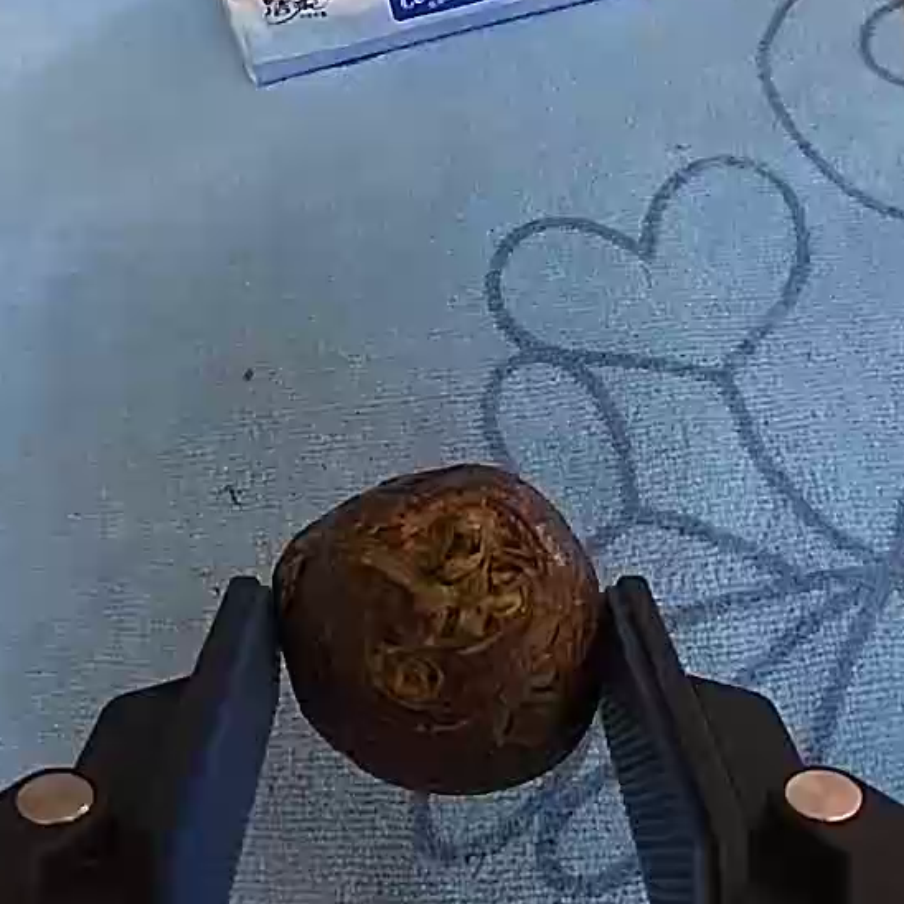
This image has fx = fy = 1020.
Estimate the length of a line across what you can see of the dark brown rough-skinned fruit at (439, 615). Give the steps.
Real size ≈ 3.9 cm
Edge pixels: (405, 476), (484, 794)
Size in pixels = √((484 − 405)² + (794 − 476)²) = 328 px
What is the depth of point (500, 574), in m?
0.110
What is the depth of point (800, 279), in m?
0.214
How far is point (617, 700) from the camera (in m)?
0.105
